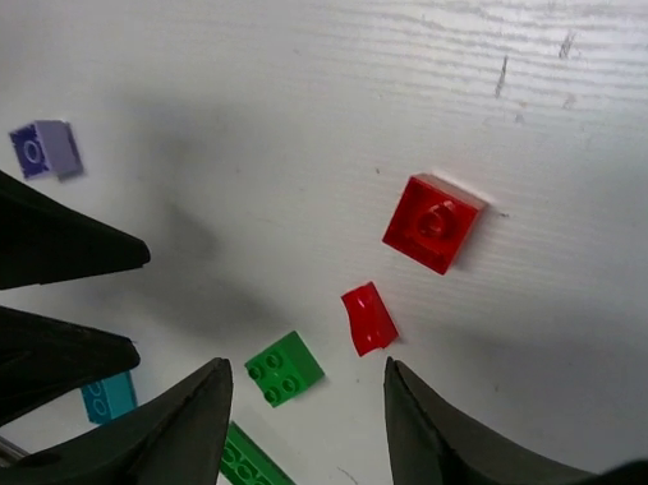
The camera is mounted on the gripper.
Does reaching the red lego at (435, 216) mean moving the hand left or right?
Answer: Right.
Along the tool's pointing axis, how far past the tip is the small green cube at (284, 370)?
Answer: About 7.0 centimetres.
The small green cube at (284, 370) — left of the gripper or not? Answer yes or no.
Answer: Yes.
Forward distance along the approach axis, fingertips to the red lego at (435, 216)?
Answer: About 8.3 centimetres.
